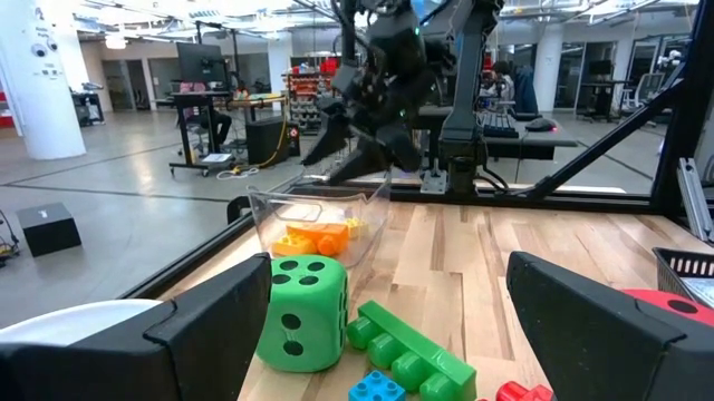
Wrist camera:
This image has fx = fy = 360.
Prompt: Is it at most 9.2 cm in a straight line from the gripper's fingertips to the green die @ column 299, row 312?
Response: no

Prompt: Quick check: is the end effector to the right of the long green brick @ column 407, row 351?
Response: no

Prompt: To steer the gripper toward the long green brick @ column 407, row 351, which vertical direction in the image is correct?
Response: down

